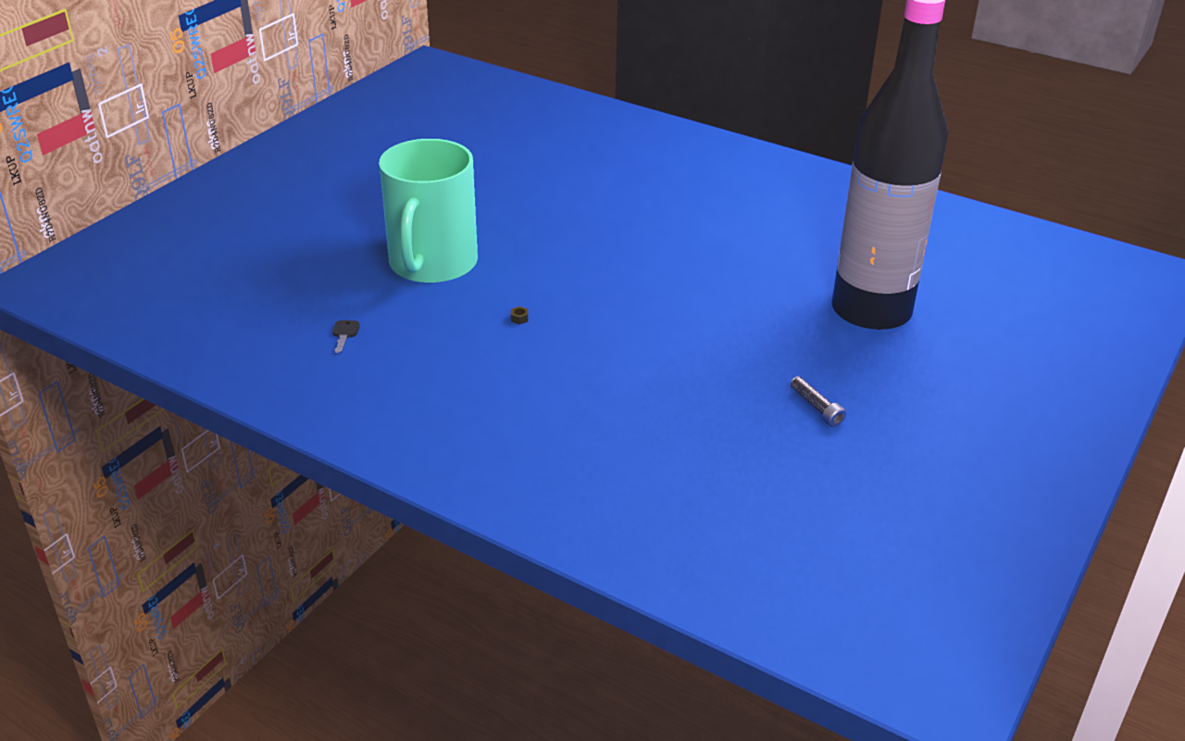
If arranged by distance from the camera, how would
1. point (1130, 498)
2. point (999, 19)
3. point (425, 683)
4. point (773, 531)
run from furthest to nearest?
1. point (999, 19)
2. point (1130, 498)
3. point (425, 683)
4. point (773, 531)

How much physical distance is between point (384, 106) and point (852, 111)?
4.997ft

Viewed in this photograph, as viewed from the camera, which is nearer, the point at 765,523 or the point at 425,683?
the point at 765,523

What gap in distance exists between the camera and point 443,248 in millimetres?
1213

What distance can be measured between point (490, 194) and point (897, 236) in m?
0.459

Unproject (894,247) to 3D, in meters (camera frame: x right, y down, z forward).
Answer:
(0.266, -0.108, 1.126)

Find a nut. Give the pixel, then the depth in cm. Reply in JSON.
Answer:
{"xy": [519, 315], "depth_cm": 117.5}

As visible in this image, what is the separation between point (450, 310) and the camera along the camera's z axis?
1.195 metres

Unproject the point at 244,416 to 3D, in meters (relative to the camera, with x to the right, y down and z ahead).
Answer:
(-0.290, 0.038, 1.068)

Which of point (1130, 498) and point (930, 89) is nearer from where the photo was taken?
point (930, 89)

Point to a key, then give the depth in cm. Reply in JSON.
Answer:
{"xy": [344, 332], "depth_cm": 116.0}

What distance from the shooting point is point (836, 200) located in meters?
1.369

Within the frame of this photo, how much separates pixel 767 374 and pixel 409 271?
1.137ft

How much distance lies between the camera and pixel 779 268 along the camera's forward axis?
126.1cm

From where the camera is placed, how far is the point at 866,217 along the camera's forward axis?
1.119 metres

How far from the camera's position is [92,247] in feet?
4.183

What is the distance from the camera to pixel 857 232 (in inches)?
44.64

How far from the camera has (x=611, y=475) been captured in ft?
3.329

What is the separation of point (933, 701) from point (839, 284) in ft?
1.484
